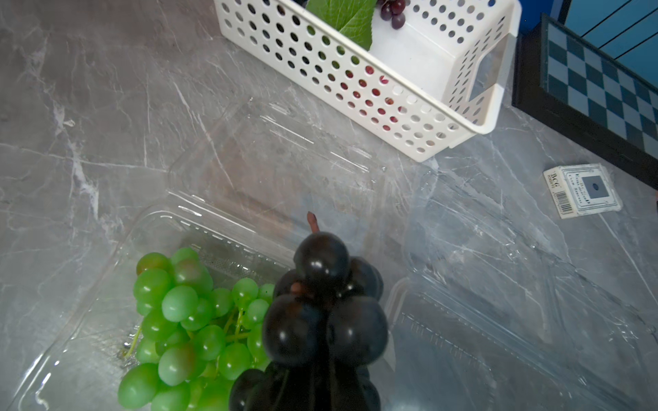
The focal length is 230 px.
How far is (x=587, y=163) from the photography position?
0.359m

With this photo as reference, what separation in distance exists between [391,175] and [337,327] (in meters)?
0.218

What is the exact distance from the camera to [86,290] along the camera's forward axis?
0.577 feet

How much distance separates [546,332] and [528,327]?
0.025 metres

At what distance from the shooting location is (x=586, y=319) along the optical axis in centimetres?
28.0

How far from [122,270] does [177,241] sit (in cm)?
4.3

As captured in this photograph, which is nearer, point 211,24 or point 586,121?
point 211,24

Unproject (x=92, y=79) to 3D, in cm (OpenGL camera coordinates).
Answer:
(-21.6, 10.7, -21.7)

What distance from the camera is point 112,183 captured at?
0.653ft

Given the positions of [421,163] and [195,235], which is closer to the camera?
[195,235]

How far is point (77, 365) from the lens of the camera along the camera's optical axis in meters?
0.164

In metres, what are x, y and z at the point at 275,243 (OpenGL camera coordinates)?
(-0.044, -0.037, -0.219)

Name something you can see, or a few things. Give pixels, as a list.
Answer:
- open clear clamshell container (93, 341)

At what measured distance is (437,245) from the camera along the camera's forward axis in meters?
0.259

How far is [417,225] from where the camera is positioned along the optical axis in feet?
0.853

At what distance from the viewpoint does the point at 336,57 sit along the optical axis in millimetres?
210

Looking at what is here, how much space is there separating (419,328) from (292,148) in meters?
0.215

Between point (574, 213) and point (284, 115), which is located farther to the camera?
point (574, 213)
